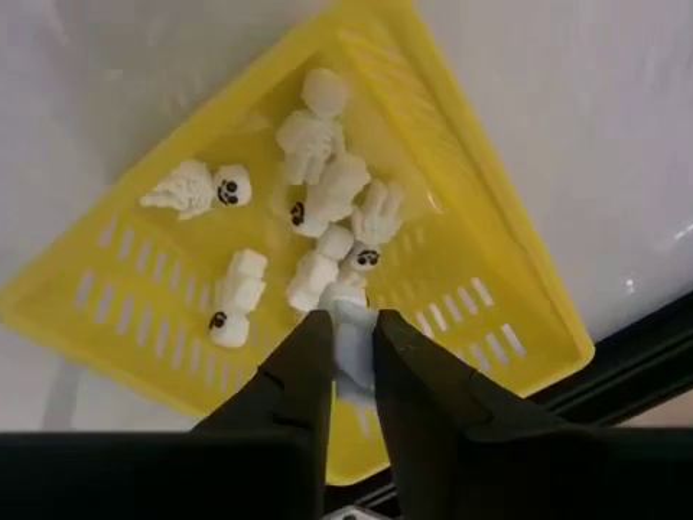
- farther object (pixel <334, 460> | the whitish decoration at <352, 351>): pixel <334, 460>
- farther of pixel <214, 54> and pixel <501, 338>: pixel <501, 338>
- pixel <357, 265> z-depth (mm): 178
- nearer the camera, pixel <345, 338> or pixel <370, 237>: pixel <345, 338>
